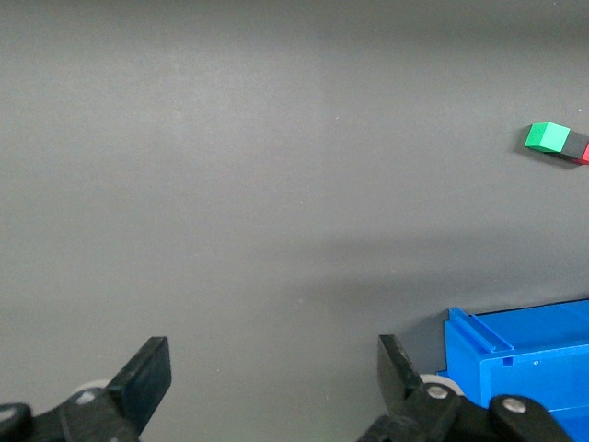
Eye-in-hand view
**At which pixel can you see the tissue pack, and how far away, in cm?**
Can't see any tissue pack.

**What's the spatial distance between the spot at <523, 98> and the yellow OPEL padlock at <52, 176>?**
No yellow OPEL padlock in view.

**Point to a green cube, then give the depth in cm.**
<548, 137>, 50.7 centimetres

